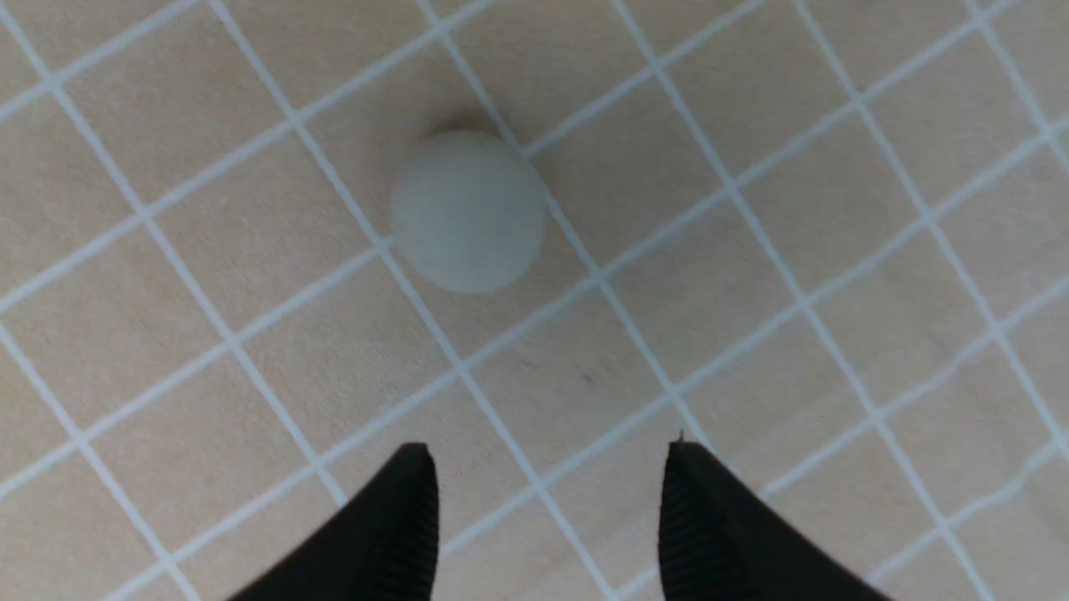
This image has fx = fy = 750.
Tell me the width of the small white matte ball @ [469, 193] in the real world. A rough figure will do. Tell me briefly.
Edge to edge, the small white matte ball @ [469, 193] spans 4 centimetres.

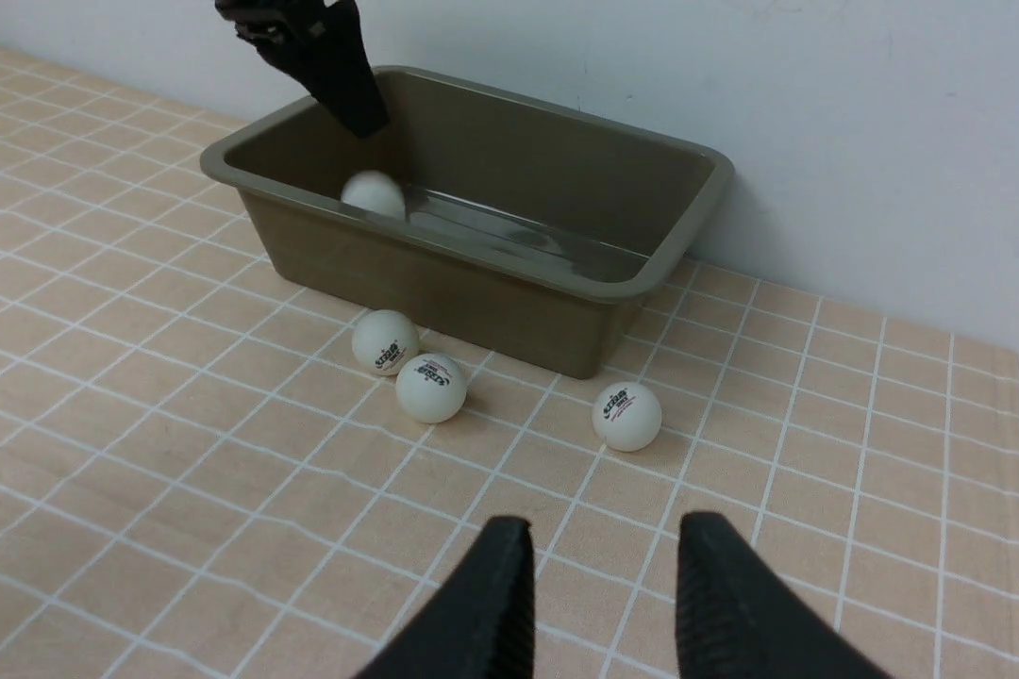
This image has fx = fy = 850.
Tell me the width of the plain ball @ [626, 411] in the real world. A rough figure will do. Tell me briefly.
Edge to edge, the plain ball @ [626, 411] spans 4 centimetres.

